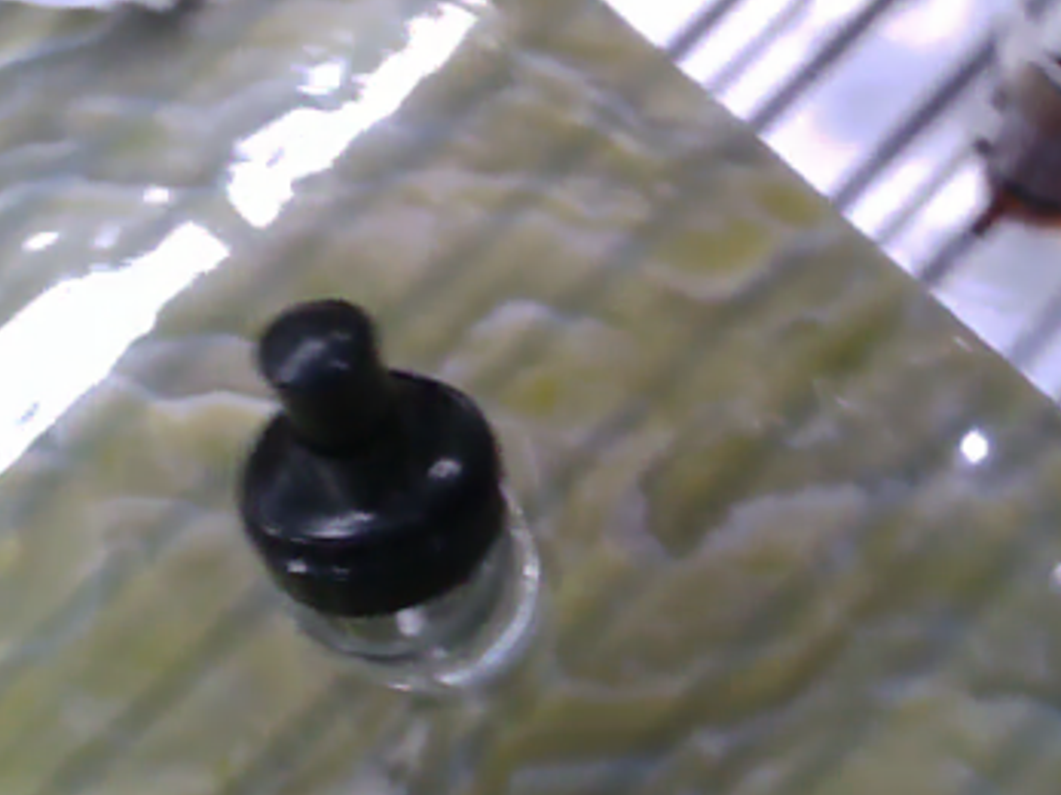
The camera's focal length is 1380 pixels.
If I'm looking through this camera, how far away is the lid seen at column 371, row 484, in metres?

0.319

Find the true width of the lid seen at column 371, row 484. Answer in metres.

0.059

